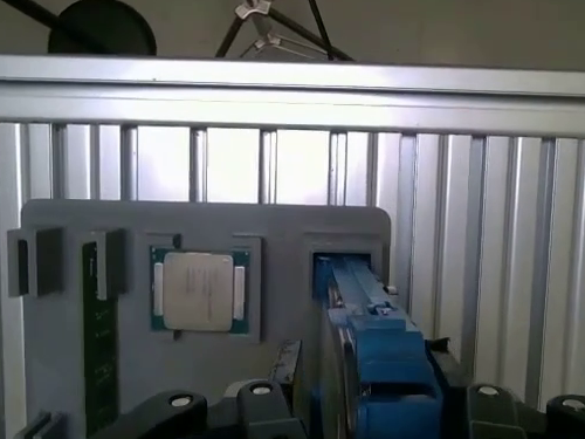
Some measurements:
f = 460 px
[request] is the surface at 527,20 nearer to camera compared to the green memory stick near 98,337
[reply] nope
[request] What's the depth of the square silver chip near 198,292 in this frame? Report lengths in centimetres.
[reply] 24.7 centimetres
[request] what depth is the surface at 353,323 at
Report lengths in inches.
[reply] 4.6 inches
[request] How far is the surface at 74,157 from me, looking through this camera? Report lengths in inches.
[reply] 10.5 inches
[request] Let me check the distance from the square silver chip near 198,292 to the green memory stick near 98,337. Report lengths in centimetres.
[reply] 5.8 centimetres
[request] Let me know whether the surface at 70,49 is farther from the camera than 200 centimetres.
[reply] nope
